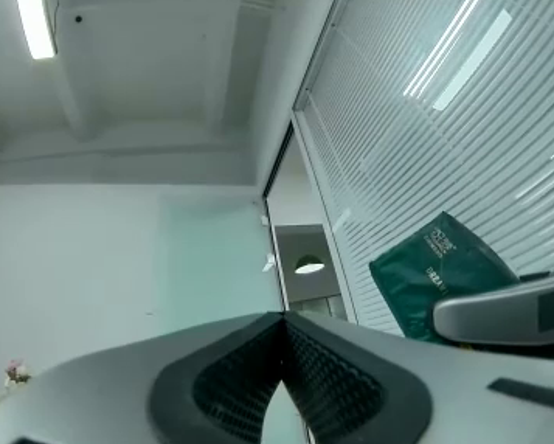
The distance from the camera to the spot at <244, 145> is 2.57 m.
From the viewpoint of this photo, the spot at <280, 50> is 1.61 m away.
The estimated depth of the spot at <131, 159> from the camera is 2.16 m.
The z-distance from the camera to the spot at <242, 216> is 2.03 m.
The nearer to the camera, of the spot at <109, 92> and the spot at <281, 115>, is the spot at <281, 115>.
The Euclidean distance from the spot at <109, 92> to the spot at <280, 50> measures 1.81 m.
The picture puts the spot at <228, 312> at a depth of 1.68 m.
